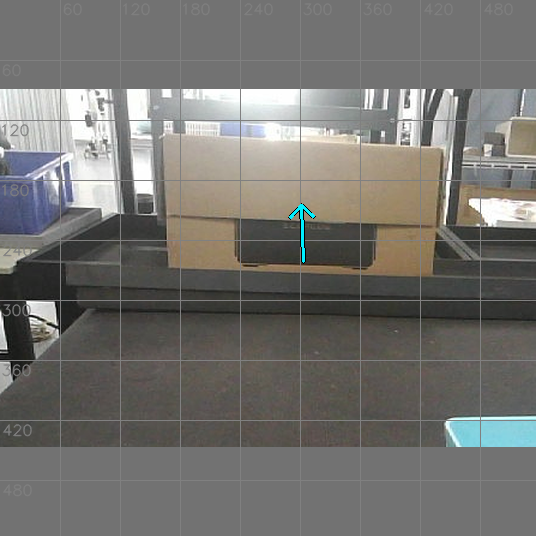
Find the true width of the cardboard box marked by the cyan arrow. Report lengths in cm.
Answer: Around 21.1 cm, I'd say.
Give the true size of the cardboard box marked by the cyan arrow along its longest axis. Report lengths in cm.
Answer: around 46.3 cm
